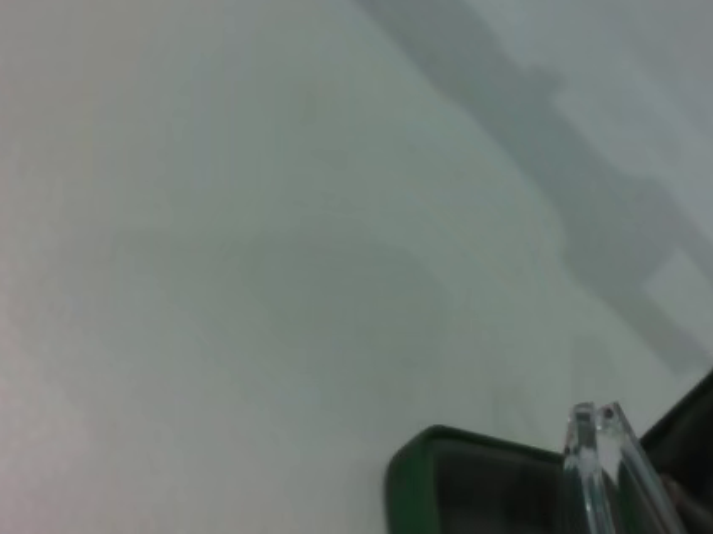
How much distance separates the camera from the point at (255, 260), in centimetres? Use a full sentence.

From where the picture was taken, the point at (255, 260) is about 25.6 centimetres away.

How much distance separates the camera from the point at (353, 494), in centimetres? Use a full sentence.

From where the picture was taken, the point at (353, 494) is about 23.3 centimetres away.

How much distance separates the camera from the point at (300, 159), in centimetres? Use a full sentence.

From where the picture was taken, the point at (300, 159) is about 28.8 centimetres away.

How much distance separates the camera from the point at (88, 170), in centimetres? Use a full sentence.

From where the picture was taken, the point at (88, 170) is about 24.1 centimetres away.

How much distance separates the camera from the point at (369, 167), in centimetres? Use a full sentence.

From where the picture was taken, the point at (369, 167) is about 30.5 centimetres away.

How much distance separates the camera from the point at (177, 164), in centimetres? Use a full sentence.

From where the picture was taken, the point at (177, 164) is about 25.9 centimetres away.

